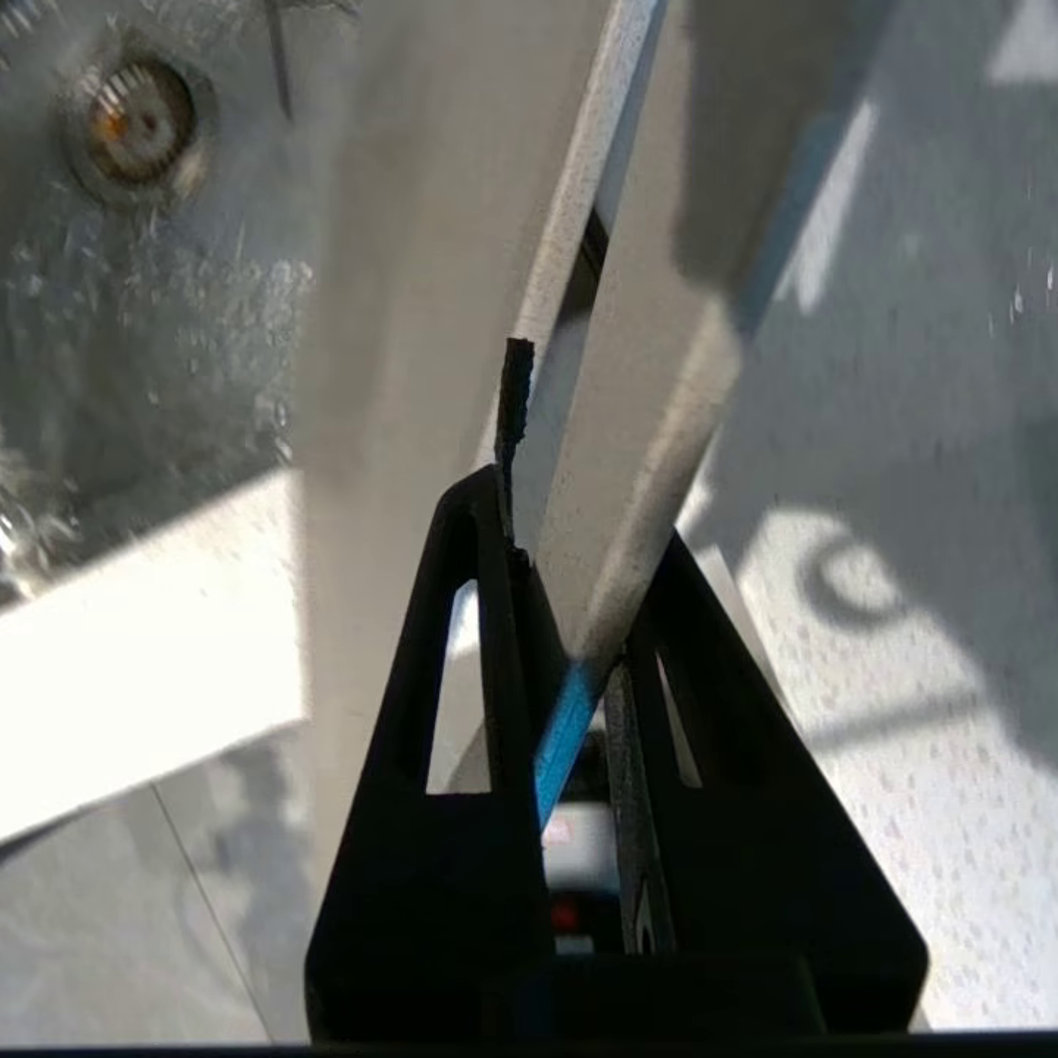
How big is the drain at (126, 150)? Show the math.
Real size ≈ 10.7 cm
Edge pixels: (100, 197), (173, 68)
Apparent size = sqrt((173 - 100)^2 + (197 - 68)^2) = 148 px
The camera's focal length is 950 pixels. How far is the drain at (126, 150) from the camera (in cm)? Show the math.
Depth = focal length * real size / apparent size = 950 * 10.7 / 148 = 68.7 cm
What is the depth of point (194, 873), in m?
1.278
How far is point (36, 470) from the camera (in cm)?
74.3
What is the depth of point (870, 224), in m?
0.333
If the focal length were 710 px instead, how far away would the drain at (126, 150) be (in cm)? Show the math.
Depth = focal length * real size / apparent size = 710 * 10.7 / 148 = 51.3 cm
